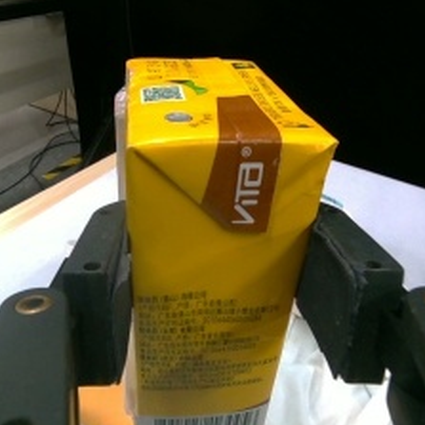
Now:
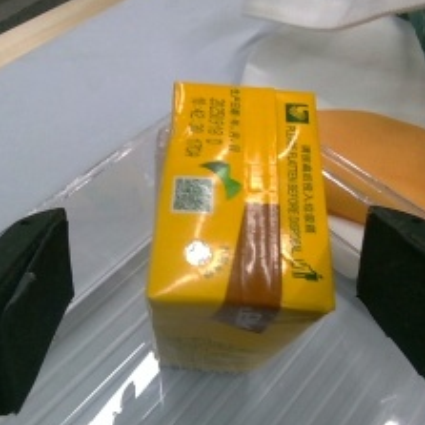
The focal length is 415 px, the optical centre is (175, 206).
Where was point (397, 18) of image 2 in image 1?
hidden
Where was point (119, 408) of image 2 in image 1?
out of view
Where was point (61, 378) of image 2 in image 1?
out of view
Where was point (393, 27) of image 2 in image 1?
hidden
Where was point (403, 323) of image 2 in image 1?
on the gripper
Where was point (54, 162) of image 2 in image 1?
out of view
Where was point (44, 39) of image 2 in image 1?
out of view
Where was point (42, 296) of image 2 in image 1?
on the gripper
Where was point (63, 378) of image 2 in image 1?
out of view
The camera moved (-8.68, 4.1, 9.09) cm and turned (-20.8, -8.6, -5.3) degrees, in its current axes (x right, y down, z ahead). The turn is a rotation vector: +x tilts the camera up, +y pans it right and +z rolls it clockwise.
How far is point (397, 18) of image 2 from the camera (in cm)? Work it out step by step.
Match in image 1: hidden, so can't triangulate
Depth by eye ≈ 23.4 cm
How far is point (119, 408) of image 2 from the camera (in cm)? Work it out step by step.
Match in image 1: out of view, so can't triangulate
Depth by eye ≈ 17.7 cm
